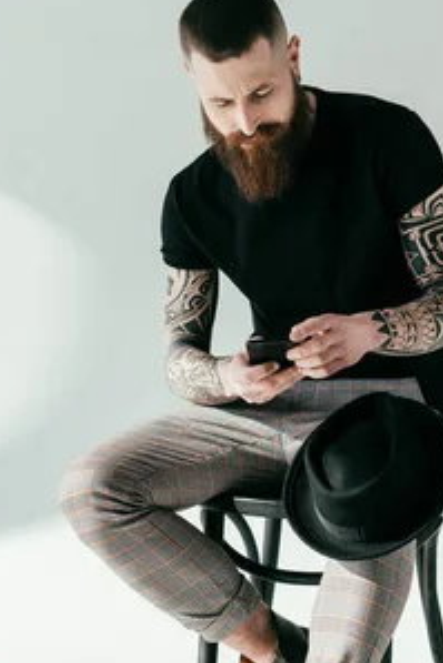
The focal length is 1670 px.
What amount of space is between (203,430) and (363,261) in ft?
1.29

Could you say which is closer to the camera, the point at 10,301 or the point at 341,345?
the point at 341,345

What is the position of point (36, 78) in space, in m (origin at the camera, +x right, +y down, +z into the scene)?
(-0.47, -0.64, 4.22)

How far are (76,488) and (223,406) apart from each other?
1.19ft

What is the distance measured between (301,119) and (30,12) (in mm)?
1573

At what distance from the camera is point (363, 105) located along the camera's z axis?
286cm

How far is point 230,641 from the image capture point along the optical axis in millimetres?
2711

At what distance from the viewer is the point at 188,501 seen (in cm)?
276

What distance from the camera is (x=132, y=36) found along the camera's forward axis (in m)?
4.20

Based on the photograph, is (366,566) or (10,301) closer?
(366,566)

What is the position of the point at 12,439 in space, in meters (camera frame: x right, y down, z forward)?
(-0.53, 0.27, 4.21)

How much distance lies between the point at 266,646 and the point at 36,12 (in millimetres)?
2064

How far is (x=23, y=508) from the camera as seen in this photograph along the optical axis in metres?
4.21

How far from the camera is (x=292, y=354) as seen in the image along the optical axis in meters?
2.61

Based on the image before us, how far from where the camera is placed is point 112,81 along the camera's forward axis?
13.8 feet

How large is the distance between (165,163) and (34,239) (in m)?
0.39

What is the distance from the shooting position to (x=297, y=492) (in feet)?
8.69

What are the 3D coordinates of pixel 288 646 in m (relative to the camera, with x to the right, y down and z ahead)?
(0.11, 0.51, 2.75)

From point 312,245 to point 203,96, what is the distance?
1.05ft

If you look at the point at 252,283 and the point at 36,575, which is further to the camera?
the point at 36,575

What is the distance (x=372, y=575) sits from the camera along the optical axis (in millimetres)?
2528
